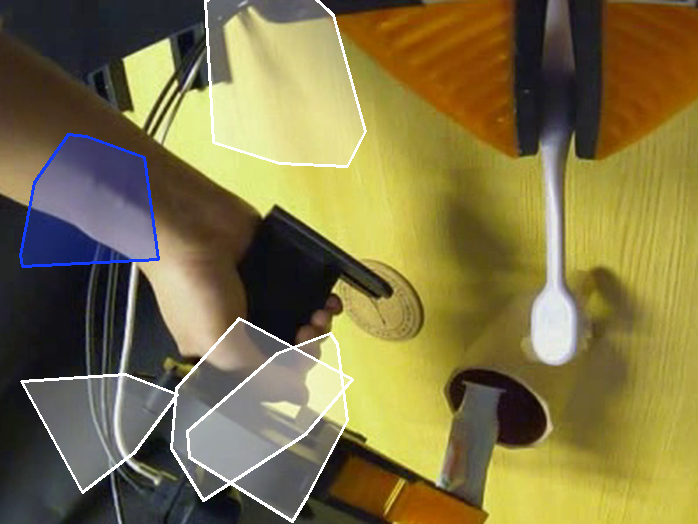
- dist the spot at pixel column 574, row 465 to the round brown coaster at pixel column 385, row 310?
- 241 mm
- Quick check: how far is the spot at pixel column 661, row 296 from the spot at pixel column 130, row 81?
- 556 mm
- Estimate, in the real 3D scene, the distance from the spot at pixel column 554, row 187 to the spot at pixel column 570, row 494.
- 472 mm
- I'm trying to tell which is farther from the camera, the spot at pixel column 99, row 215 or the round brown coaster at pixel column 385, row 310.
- the round brown coaster at pixel column 385, row 310
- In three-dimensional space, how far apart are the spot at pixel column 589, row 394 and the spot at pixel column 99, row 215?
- 378 mm
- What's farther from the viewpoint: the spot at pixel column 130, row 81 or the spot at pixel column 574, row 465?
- the spot at pixel column 130, row 81
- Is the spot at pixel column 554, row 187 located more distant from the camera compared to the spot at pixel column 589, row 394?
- no
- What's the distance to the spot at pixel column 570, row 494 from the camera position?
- 482 mm
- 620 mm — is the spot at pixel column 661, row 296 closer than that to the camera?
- yes
